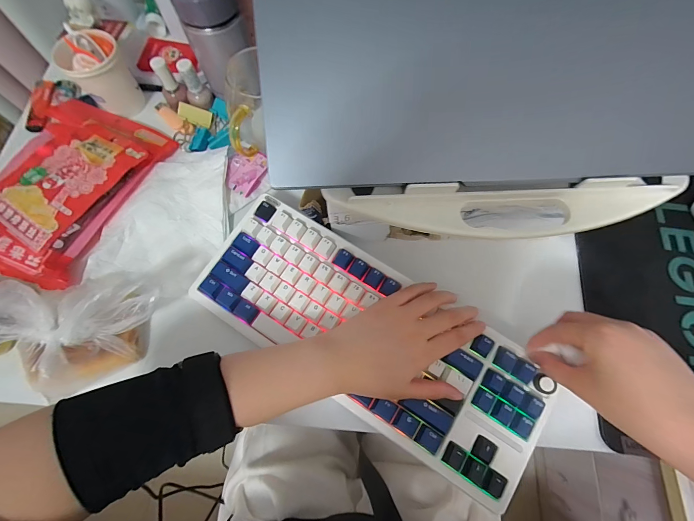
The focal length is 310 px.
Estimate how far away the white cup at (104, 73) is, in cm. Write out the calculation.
Opposite edges: (66, 34), (142, 110)
Real size ~ 13.5 cm
Size in the image = sqrt((142 - 66)**2 + (110 - 34)**2) = 107 px
Distance from the camera = focal length * real size / size in the image = 310 * 13.5 / 107 = 39.1 cm
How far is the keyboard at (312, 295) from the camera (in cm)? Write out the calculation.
Opposite edges: (204, 267), (526, 466)
Real size ~ 37.8 cm
Size in the image = sqrt((526 - 204)**2 + (466 - 267)**2) = 379 px
Distance from the camera = focal length * real size / size in the image = 310 * 37.8 / 379 = 30.9 cm
